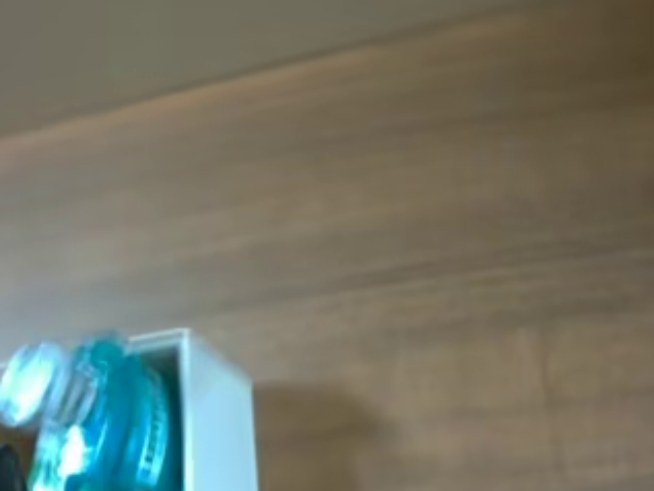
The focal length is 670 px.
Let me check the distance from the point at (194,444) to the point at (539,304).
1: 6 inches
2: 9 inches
2
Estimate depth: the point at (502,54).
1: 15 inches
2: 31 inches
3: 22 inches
3
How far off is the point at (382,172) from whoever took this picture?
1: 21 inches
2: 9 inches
1
